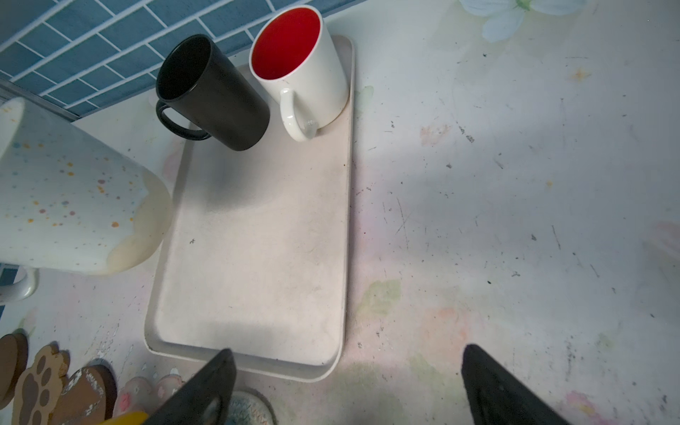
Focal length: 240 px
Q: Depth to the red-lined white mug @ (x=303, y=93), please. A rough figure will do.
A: 239 mm.
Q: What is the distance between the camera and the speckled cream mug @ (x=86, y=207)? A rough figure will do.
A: 149 mm.
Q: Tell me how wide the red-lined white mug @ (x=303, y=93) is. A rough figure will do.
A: 79 mm.
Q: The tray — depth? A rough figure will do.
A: 273 mm.
